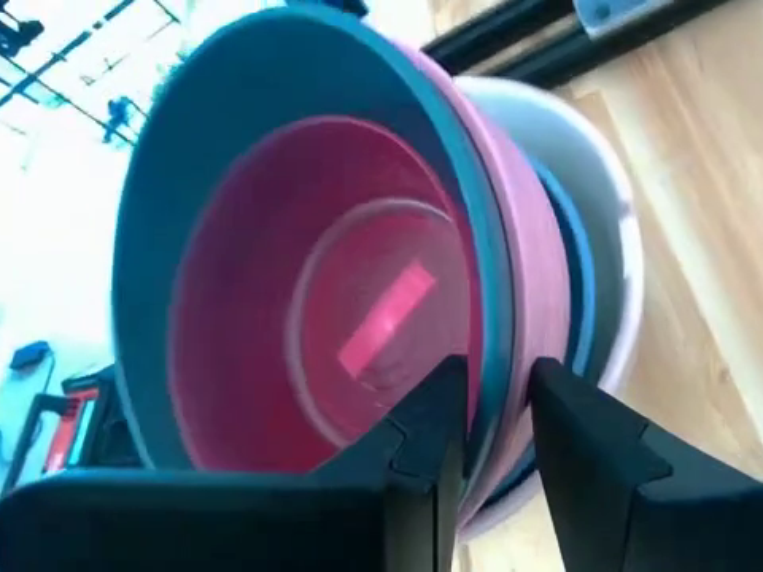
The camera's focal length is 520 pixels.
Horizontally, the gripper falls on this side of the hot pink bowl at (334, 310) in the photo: right
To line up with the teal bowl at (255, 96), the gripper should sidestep left.
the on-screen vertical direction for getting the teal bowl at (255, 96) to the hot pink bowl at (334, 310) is down
